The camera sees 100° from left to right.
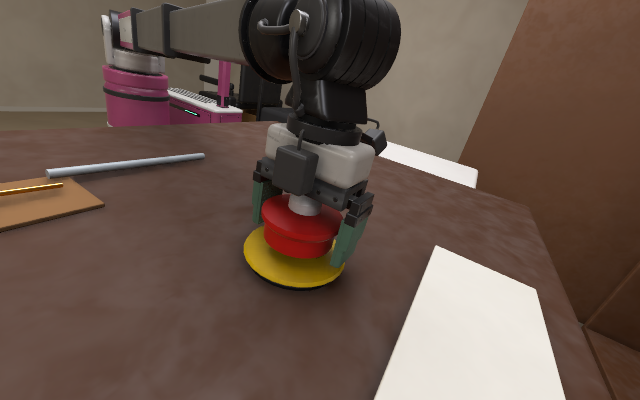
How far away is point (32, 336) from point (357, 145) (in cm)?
26.8

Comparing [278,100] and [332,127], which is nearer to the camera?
[332,127]

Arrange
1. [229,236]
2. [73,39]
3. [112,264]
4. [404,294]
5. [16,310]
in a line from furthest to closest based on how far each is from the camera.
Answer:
[73,39] → [229,236] → [404,294] → [112,264] → [16,310]

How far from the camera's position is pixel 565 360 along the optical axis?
25.2 cm

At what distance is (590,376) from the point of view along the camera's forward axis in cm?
24.2

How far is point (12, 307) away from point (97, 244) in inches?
3.07

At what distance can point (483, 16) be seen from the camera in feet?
7.636

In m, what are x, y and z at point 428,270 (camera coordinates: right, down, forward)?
(0.125, 0.081, 0.311)

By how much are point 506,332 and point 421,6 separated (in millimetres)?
3097

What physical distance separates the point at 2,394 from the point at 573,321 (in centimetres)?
48.8

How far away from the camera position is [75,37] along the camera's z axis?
9.601ft

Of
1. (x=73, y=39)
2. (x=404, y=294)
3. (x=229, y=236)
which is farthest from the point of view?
(x=73, y=39)

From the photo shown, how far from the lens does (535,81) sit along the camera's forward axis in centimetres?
133.5

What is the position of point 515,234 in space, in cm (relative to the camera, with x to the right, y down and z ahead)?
(36.4, 6.4, 50.3)

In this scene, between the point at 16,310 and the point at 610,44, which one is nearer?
the point at 16,310

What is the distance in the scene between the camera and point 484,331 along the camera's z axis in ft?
0.798

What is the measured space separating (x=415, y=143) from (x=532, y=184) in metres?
1.530

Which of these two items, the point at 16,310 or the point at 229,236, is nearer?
the point at 16,310

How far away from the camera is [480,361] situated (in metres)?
0.213

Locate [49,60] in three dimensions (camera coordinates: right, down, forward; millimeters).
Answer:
(-2829, -1459, 2828)

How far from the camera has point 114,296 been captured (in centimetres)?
21.4

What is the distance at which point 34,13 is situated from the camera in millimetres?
2622

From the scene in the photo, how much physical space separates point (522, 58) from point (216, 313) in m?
1.747
